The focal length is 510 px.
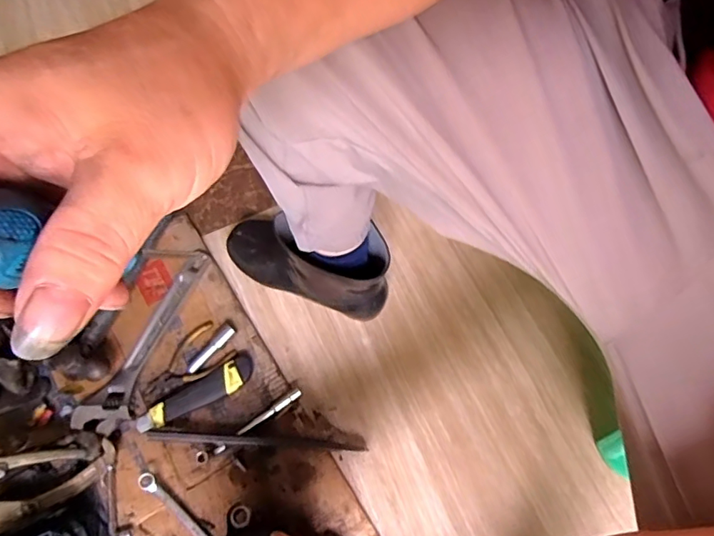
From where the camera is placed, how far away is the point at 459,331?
706 mm

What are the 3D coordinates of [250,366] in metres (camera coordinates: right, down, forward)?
(-0.141, 0.131, 0.675)

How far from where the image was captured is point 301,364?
700 millimetres

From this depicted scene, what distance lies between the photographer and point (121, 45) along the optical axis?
15.4cm

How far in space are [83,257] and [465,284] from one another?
63.7 cm

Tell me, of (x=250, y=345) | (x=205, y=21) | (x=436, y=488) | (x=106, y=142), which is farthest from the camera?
(x=250, y=345)

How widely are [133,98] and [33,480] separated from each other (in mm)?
681

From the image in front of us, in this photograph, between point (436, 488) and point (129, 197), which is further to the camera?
point (436, 488)

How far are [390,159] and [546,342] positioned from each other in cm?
43.1

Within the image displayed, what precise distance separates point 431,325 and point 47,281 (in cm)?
60.8

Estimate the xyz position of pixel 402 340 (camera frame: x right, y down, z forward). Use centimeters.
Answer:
(6.3, 10.0, 70.5)

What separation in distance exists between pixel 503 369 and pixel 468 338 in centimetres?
6.1

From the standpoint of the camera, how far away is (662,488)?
0.310m

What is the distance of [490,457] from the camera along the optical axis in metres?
0.642

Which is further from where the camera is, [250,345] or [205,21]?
[250,345]

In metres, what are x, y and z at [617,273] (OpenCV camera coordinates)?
(0.156, 0.003, 0.305)

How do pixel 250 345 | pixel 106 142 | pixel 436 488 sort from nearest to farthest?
pixel 106 142 → pixel 436 488 → pixel 250 345

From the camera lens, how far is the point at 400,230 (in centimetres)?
75.7

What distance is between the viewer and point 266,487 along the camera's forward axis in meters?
0.635

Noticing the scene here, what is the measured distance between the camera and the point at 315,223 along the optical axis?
0.493 m

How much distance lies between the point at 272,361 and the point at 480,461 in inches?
11.78

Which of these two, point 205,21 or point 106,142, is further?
point 205,21

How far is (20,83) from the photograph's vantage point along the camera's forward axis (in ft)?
0.467
